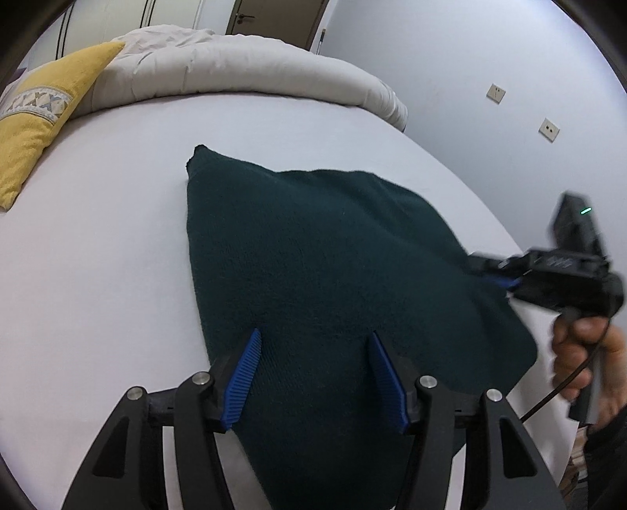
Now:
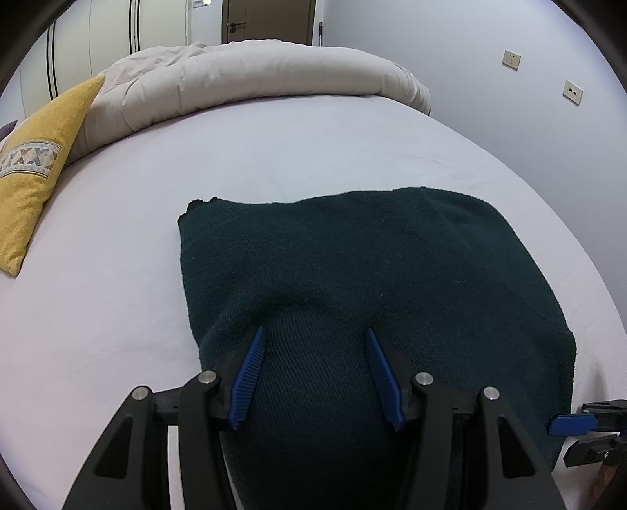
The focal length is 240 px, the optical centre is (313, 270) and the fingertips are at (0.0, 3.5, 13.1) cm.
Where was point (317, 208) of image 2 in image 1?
[293, 177]
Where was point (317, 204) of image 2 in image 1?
[293, 175]
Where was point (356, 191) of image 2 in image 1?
[322, 170]
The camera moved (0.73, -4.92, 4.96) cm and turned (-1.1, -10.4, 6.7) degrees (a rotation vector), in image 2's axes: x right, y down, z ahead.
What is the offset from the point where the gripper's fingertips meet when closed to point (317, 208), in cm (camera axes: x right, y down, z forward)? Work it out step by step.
Same point in image 1: (293, 177)
Lens distortion: too large to triangulate
Depth ≈ 16.5 cm
Right of the camera = (x - centre x) × depth / focal length = (317 - 313) × 16.5 / 240 = 0.3 cm
Down from the camera = (y - centre y) × depth / focal length = (208 - 270) × 16.5 / 240 = -4.3 cm
From the fingertips = (right, down, depth) - fingertips = (0.3, -4.3, 16.5) - (0.0, 3.5, 13.1) = (0.3, -7.8, 3.4) cm
Between the fingers? no
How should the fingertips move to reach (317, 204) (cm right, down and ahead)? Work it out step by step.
Same point in image 1: (293, 175)
Lens distortion: too large to triangulate
Depth ≈ 16.8 cm
Right of the camera = (x - centre x) × depth / focal length = (317 - 313) × 16.8 / 240 = 0.3 cm
Down from the camera = (y - centre y) × depth / focal length = (204 - 270) × 16.8 / 240 = -4.6 cm
From the fingertips = (right, down, depth) - fingertips = (0.3, -4.6, 16.8) - (0.0, 3.5, 13.1) = (0.3, -8.1, 3.7) cm
Between the fingers? no
